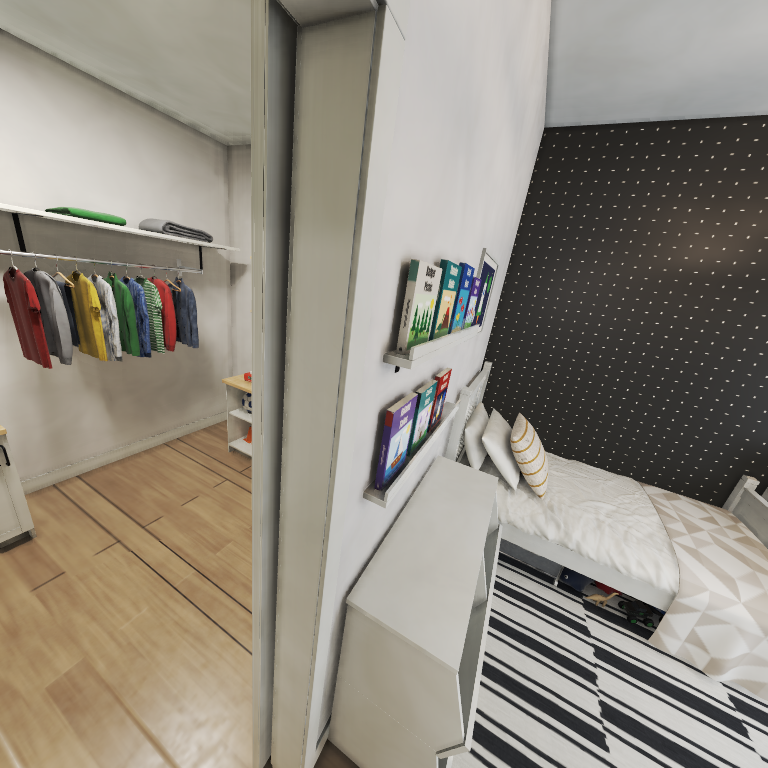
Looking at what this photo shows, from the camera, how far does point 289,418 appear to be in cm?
63.1

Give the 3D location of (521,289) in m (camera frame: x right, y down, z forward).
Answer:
(1.165, -0.801, 2.505)

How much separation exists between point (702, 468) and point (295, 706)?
303.2cm

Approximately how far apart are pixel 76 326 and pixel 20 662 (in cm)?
169.1

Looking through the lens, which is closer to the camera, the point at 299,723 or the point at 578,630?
the point at 299,723

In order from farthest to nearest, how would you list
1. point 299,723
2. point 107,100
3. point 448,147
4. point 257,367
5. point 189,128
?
point 189,128, point 107,100, point 299,723, point 448,147, point 257,367

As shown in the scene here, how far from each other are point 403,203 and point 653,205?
2.480m

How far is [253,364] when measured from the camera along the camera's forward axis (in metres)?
0.586

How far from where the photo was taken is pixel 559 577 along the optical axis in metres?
2.014

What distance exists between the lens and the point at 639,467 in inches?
95.61

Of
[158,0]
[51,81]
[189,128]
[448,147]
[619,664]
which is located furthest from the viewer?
[189,128]

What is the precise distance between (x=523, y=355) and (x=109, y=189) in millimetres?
3370

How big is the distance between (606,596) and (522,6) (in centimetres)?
300.4

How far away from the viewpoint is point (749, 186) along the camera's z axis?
1832 mm

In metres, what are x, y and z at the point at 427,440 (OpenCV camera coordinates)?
(0.162, 0.210, 1.099)

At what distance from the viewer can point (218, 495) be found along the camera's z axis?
2.326m

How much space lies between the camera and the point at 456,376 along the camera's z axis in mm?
1694

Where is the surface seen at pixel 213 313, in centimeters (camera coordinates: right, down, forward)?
(-170.5, -70.5, 295.6)

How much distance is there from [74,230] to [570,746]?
3894 millimetres

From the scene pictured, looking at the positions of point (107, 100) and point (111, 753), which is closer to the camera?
point (111, 753)

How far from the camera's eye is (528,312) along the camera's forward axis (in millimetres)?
2522

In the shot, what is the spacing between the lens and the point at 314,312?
53.8cm

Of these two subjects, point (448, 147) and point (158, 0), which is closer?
point (448, 147)
